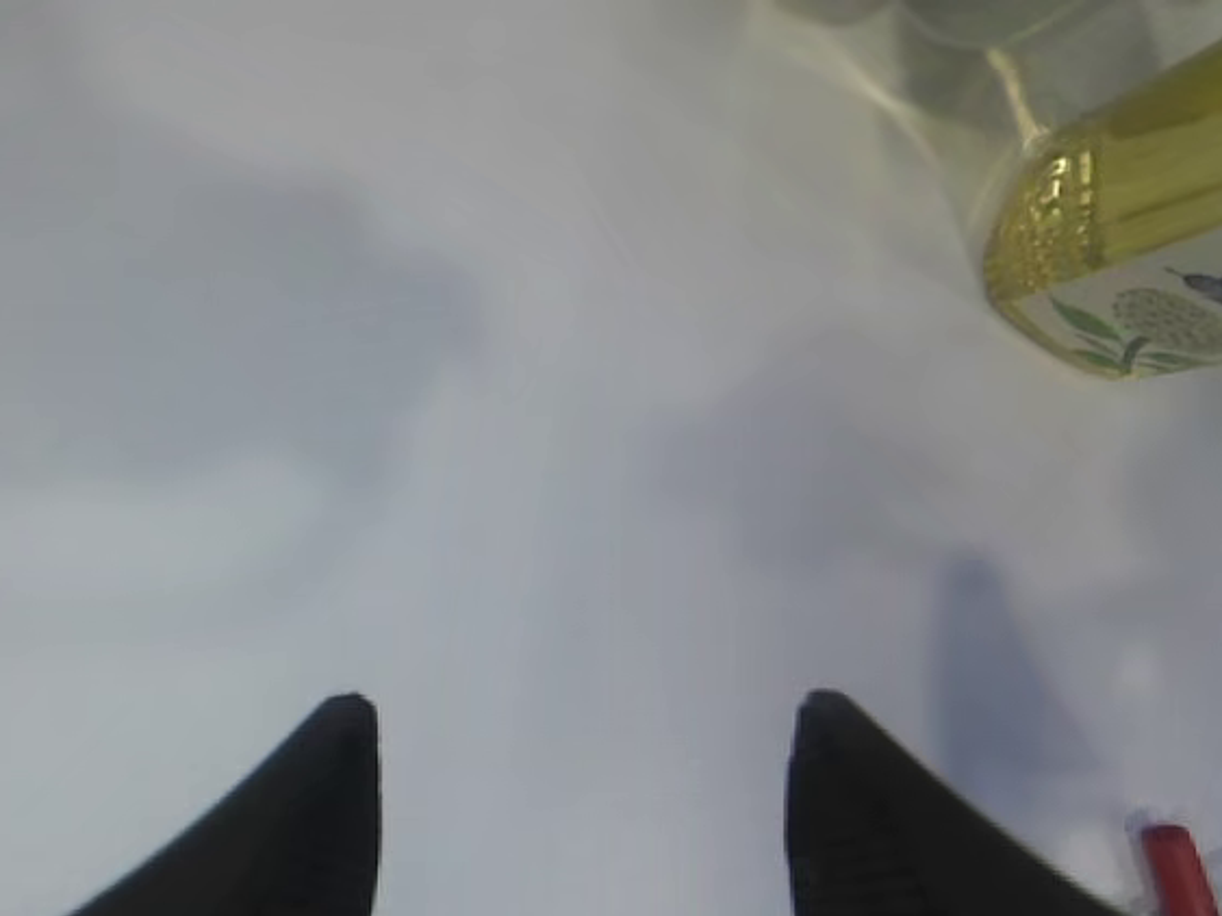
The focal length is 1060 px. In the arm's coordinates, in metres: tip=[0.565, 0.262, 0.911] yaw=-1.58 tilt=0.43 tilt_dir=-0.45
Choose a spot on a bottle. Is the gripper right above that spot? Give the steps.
Bottle: pixel (1090, 129)
Where the gripper would land: (467, 624)
Gap right in the picture ≈ 0.148 m
Gap up in the picture ≈ 0.122 m
Picture right, in the arm's axes = (cos(yaw), sin(yaw)) = (cos(-1.58), sin(-1.58)) = (-0.009, -1.000)
Picture up, in the arm's axes = (-sin(yaw), cos(yaw)) = (1.000, -0.009)
Move = gap right * picture right + gap up * picture up = 0.148 * (-0.009, -1.000) + 0.122 * (1.000, -0.009) = (0.121, -0.149) m
New position = tip + move = (0.565, 0.262) + (0.121, -0.149) = (0.686, 0.113) m
Distance to move = sqrt(0.121^2 + (-0.149)^2) = 0.192 m
Lined up (within 0.02 m)? 0.192 >= 0.02, so no
